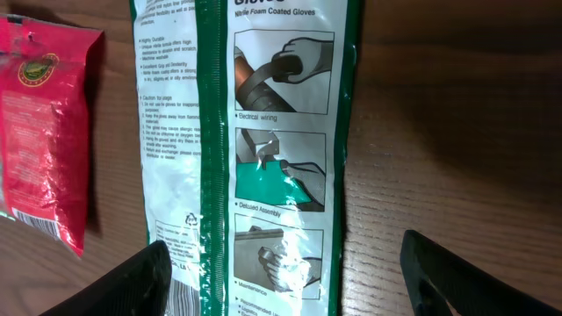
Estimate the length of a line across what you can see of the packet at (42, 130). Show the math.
Real size: about 14.5 cm
Endpoints: (35, 227), (50, 23)
Apparent size = sqrt((50 - 35)^2 + (227 - 23)^2) = 205 px
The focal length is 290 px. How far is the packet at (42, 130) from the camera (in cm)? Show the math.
Depth = focal length * real size / apparent size = 290 * 14.5 / 205 = 20.5 cm
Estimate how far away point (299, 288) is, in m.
0.15
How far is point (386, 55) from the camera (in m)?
0.13
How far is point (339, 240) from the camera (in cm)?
14.2
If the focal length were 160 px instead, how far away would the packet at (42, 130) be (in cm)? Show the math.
Depth = focal length * real size / apparent size = 160 * 14.5 / 205 = 11.3 cm
